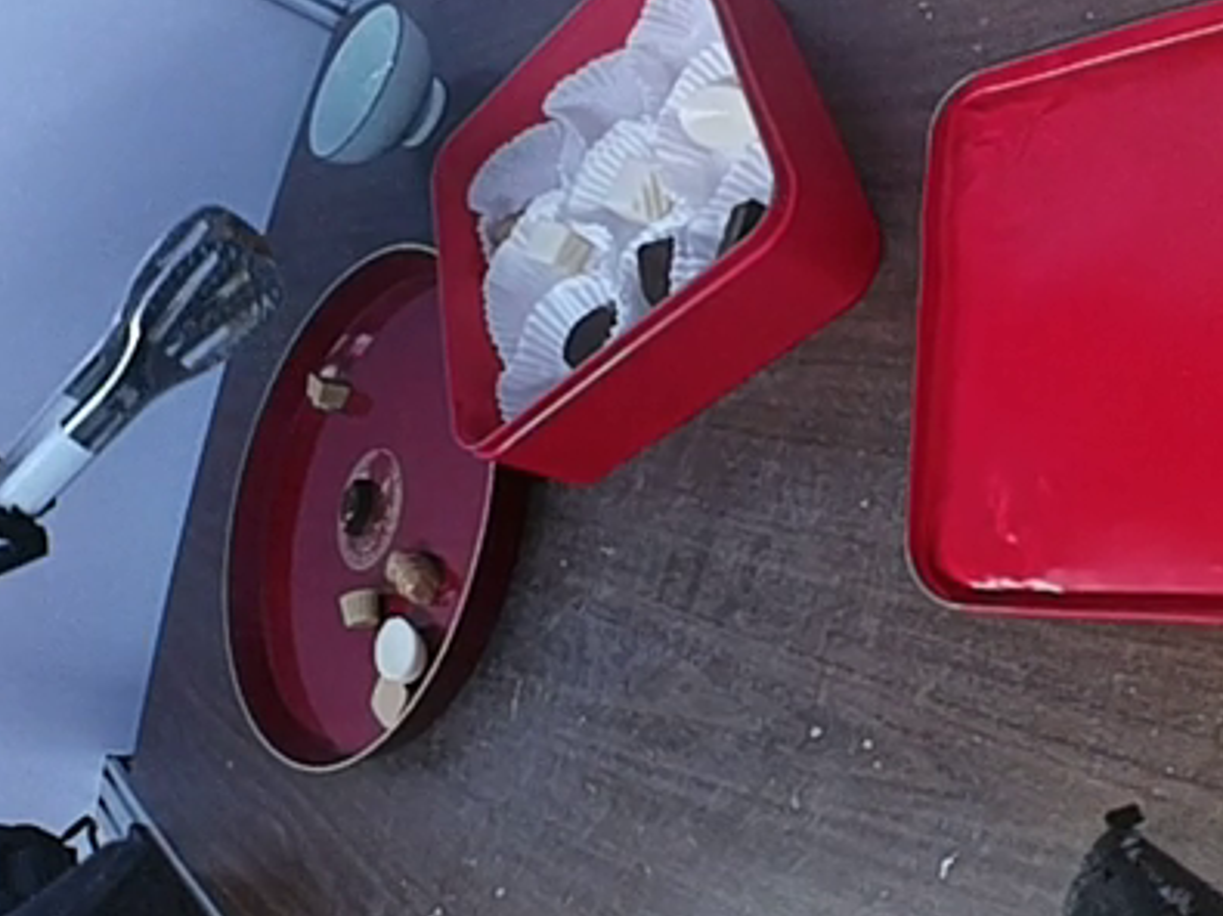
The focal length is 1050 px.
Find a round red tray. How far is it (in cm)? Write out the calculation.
Location: (301, 666)
Opposite edges: (327, 767), (430, 254)
Size in the image = √((430 − 327)² + (767 − 254)²) = 523 px
Actual size ≈ 29.6 cm
Depth = focal length × actual size ÷ size in the image = 1050 × 29.6 ÷ 523 = 59.4 cm
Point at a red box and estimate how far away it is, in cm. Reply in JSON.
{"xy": [806, 264], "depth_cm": 35.2}
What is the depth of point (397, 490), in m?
0.567
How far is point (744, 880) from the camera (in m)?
0.331
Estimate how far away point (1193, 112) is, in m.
0.288
